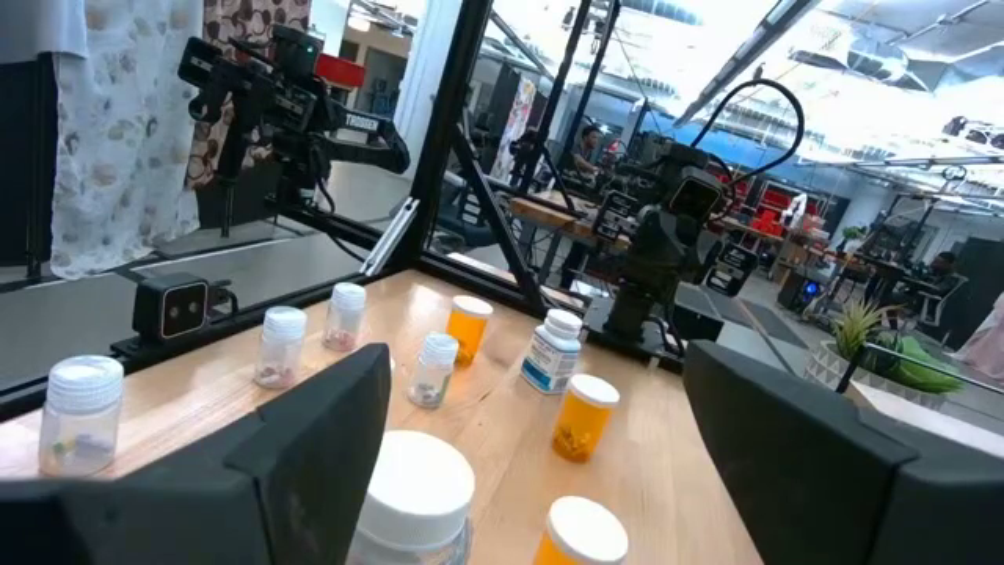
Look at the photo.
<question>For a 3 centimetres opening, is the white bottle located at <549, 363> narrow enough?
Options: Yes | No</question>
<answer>No</answer>
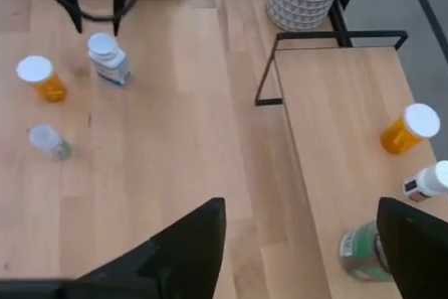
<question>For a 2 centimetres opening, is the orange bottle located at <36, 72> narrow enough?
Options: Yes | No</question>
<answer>No</answer>
